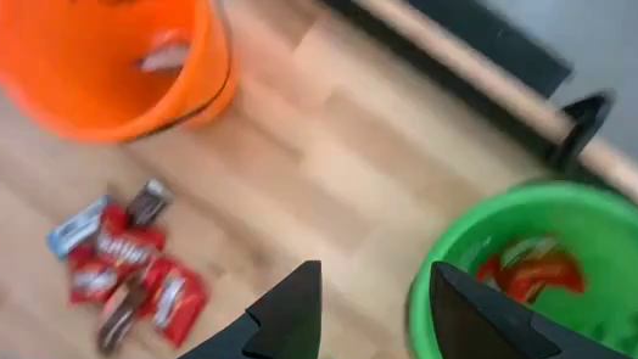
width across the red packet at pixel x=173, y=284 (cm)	6.7
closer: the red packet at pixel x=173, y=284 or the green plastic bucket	green plastic bucket
